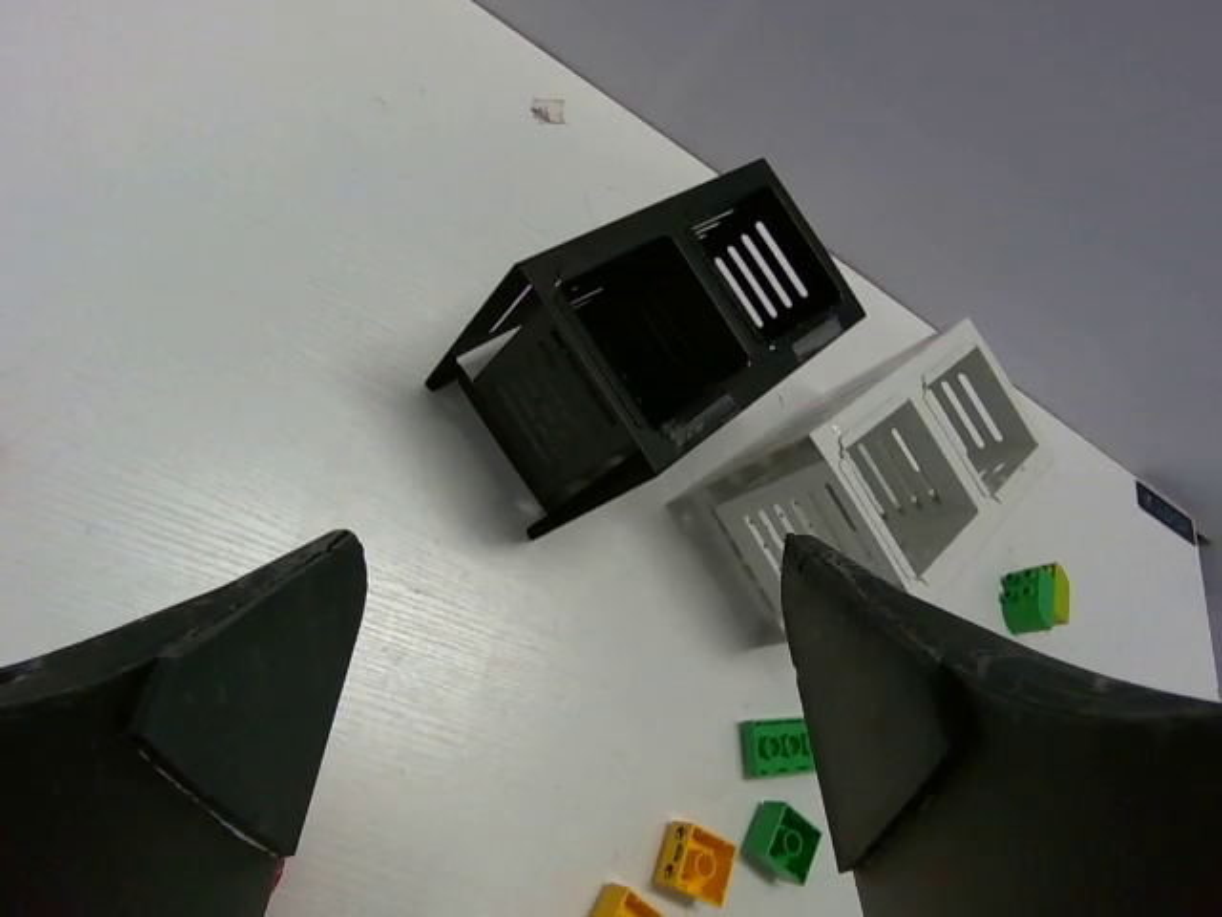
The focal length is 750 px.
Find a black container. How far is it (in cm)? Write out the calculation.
Location: (634, 335)
Endpoints: (493, 432), (806, 223)
Size in the image = √((806 - 493)² + (432 - 223)²) = 376 px
Real size ≈ 20.9 cm
Depth = focal length · real size / size in the image = 750 · 20.9 / 376 = 41.7 cm
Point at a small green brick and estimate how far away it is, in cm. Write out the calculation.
Location: (774, 744)
Endpoints: (774, 720), (779, 773)
Size in the image = √((779 - 774)² + (773 - 720)²) = 53 px
Real size ≈ 3.1 cm
Depth = focal length · real size / size in the image = 750 · 3.1 / 53 = 43.9 cm
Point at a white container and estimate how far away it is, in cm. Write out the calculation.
Location: (905, 467)
Endpoints: (741, 591), (1018, 404)
Size in the image = √((1018 - 741)² + (591 - 404)²) = 334 px
Real size ≈ 21.1 cm
Depth = focal length · real size / size in the image = 750 · 21.1 / 334 = 47.4 cm
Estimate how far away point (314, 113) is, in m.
0.437
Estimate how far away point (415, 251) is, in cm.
44.2
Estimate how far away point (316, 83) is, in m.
0.444
